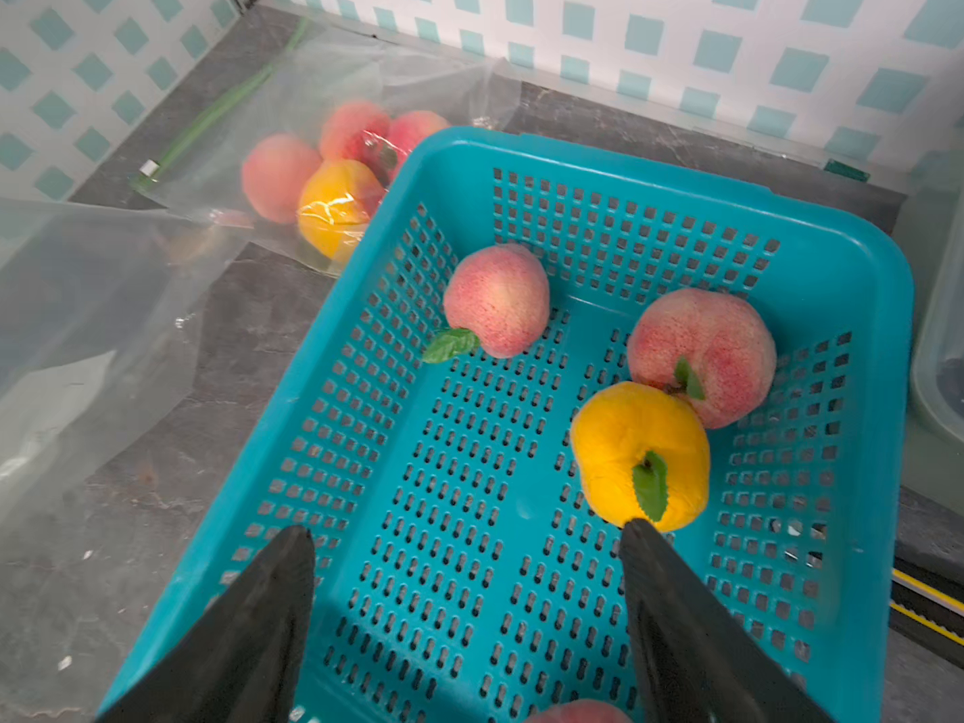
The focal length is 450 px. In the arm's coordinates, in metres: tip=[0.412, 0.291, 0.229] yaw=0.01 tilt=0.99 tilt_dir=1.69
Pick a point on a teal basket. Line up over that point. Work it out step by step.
Teal basket: at (470, 606)
Spot straight below the gripper: (522, 575)
Offset right in the picture ≈ -0.032 m
Offset up in the picture ≈ -0.016 m
Picture right, in the arm's axes = (cos(yaw), sin(yaw)) = (cos(0.01), sin(0.01)) = (1.000, 0.010)
Picture up, in the arm's axes = (-sin(yaw), cos(yaw)) = (-0.010, 1.000)
Move = offset right × picture right + offset up × picture up = -0.032 × (1.000, 0.010) + (-0.016) × (-0.010, 1.000) = (-0.032, -0.016) m
New position = tip + move = (0.412, 0.291) + (-0.032, -0.016) = (0.380, 0.275) m
Length of the move = √((-0.032)² + (-0.016)²) = 0.036 m
Lined up already (within 0.02 m)? 0.036 ≥ 0.02, so no
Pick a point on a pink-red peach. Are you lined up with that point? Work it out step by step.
Pink-red peach: at (497, 290)
Spot straight below the gripper: (522, 575)
Offset right in the picture ≈ -0.003 m
Offset up in the picture ≈ 0.143 m
Picture right, in the arm's axes = (cos(yaw), sin(yaw)) = (cos(0.01), sin(0.01)) = (1.000, 0.010)
Picture up, in the arm's axes = (-sin(yaw), cos(yaw)) = (-0.010, 1.000)
Move = offset right × picture right + offset up × picture up = -0.003 × (1.000, 0.010) + 0.143 × (-0.010, 1.000) = (-0.004, 0.143) m
New position = tip + move = (0.412, 0.291) + (-0.004, 0.143) = (0.408, 0.434) m
Length of the move = √((-0.004)² + 0.143²) = 0.143 m
Lined up (within 0.02 m)? 0.143 ≥ 0.02, so no
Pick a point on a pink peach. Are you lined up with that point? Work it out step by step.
Pink peach: at (358, 124)
Spot straight below the gripper: (522, 575)
Offset right in the picture ≈ -0.114 m
Offset up in the picture ≈ 0.306 m
Picture right, in the arm's axes = (cos(yaw), sin(yaw)) = (cos(0.01), sin(0.01)) = (1.000, 0.010)
Picture up, in the arm's axes = (-sin(yaw), cos(yaw)) = (-0.010, 1.000)
Move = offset right × picture right + offset up × picture up = -0.114 × (1.000, 0.010) + 0.306 × (-0.010, 1.000) = (-0.117, 0.305) m
New position = tip + move = (0.412, 0.291) + (-0.117, 0.305) = (0.295, 0.596) m
Length of the move = √((-0.117)² + 0.305²) = 0.327 m
Lined up (within 0.02 m)? 0.327 ≥ 0.02, so no
